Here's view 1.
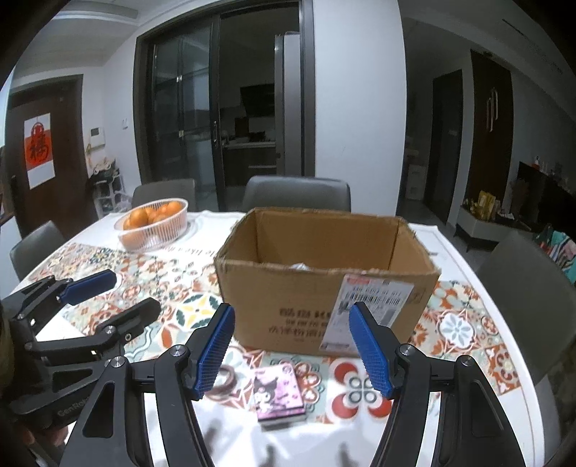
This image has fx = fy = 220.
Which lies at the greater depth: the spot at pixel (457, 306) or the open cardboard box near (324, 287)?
the spot at pixel (457, 306)
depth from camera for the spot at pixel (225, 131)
~131.0 inches
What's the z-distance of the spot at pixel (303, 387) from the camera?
~9.2 inches
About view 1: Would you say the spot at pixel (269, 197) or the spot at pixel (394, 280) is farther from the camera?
the spot at pixel (269, 197)
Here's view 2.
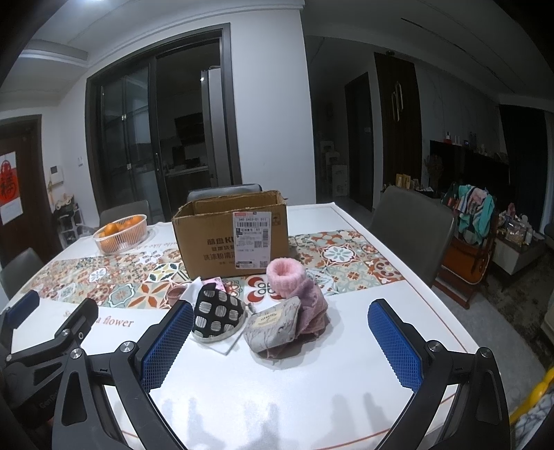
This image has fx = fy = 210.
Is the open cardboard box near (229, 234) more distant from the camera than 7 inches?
yes
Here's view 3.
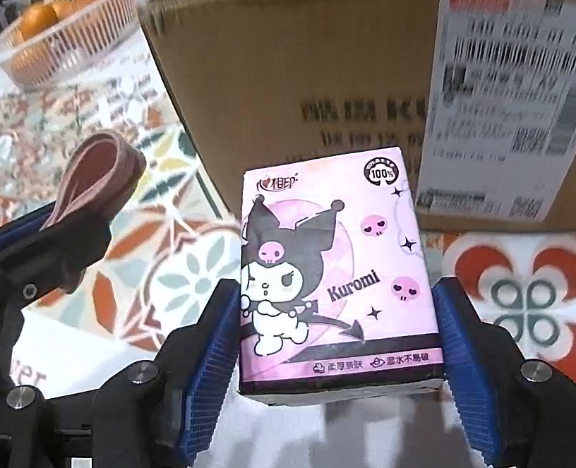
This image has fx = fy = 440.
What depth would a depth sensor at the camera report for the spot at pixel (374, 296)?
~4.1 inches
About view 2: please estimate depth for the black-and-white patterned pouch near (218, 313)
~11.3 inches
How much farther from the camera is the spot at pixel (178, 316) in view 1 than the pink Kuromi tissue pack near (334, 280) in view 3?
8.7 inches
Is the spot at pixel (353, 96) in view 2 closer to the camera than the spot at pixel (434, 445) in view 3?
no
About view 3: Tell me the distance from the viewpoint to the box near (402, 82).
~6.3 inches
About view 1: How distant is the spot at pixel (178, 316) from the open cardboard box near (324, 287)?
~10.5 inches
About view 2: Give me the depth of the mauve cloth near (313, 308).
~10.8 inches
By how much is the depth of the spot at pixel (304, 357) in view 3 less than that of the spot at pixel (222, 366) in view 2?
5.8 inches
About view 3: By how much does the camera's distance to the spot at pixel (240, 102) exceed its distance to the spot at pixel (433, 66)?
~1.5 inches
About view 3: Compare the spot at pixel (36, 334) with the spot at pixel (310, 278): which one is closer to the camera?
the spot at pixel (310, 278)
